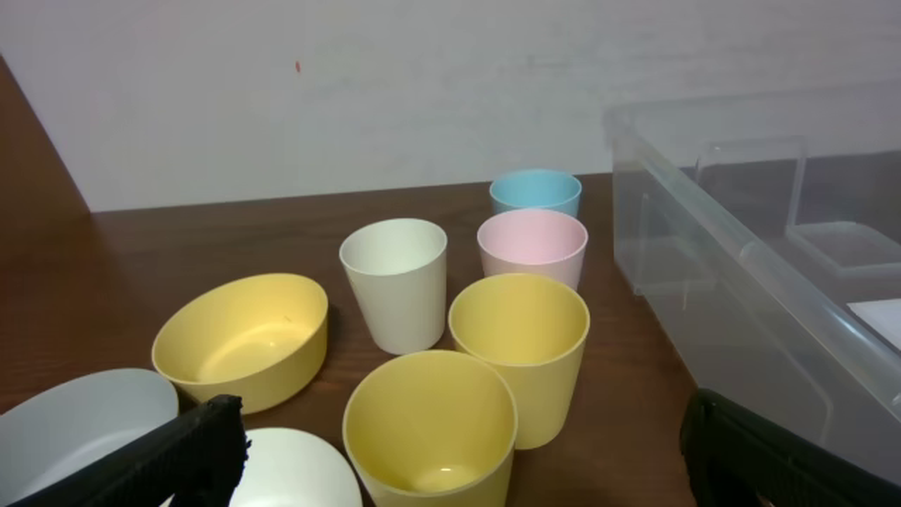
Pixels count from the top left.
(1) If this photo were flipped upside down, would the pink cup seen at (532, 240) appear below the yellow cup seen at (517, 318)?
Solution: yes
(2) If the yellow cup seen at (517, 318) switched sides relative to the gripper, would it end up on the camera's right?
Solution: no
